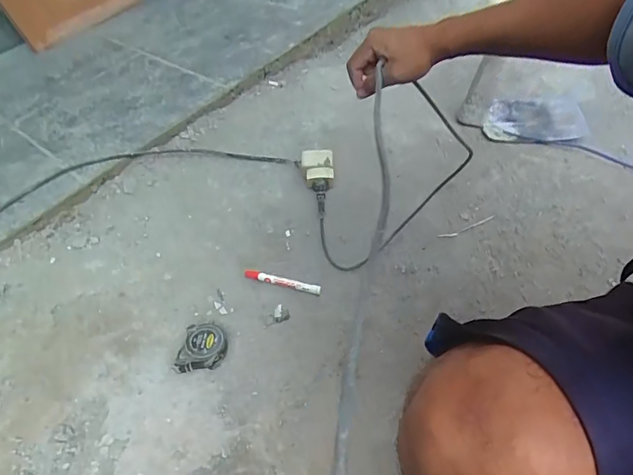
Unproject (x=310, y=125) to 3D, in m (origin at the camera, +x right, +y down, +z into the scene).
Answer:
(-0.013, -0.259, 1.058)

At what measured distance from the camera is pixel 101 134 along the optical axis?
113.7 cm

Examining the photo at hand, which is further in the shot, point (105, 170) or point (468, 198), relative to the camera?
point (105, 170)

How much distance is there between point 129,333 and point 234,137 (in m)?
0.499

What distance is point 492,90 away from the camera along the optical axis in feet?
3.278

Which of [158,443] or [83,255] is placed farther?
[83,255]

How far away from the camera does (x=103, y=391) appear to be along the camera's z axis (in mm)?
739

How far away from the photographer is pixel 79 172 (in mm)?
1024

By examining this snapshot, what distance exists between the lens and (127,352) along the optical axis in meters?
0.775

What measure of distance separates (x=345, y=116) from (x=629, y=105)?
0.718 meters

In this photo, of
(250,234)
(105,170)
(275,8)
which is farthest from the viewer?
(275,8)

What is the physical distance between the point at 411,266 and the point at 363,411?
28.3 centimetres

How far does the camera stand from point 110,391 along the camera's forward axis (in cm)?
73.7

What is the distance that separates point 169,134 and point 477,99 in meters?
0.719

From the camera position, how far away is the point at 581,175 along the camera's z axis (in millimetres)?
974

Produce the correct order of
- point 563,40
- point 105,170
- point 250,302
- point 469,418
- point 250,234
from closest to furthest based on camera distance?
point 469,418 < point 563,40 < point 250,302 < point 250,234 < point 105,170

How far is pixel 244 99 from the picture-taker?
1.157 metres

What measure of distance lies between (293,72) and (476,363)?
1.083 metres

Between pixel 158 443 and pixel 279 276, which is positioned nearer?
pixel 158 443

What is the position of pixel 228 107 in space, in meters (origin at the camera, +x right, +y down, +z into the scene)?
(-0.223, -0.331, 1.158)

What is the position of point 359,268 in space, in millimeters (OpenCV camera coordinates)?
(81, 59, 851)

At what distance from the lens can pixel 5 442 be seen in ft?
2.280

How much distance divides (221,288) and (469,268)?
1.535ft
